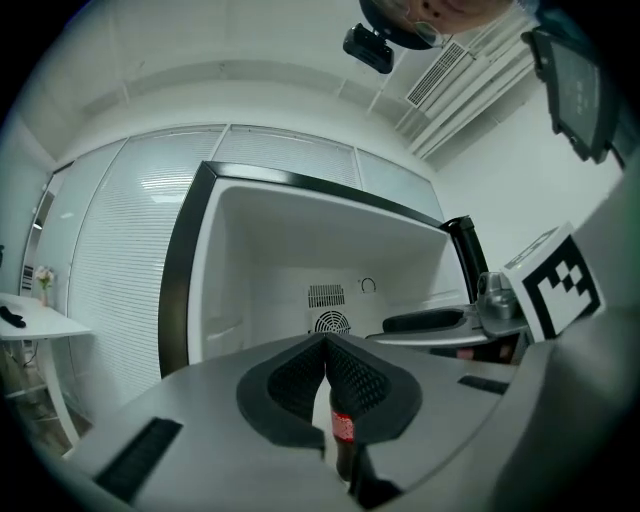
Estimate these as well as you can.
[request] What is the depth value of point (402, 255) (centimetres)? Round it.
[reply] 30 centimetres
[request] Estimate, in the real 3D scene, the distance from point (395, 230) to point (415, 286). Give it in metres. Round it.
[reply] 0.19 metres
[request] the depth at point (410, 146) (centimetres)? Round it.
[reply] 152 centimetres
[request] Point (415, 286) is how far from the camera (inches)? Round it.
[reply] 12 inches
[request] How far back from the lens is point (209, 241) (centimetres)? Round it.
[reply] 9 centimetres
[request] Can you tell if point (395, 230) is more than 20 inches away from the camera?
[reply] no
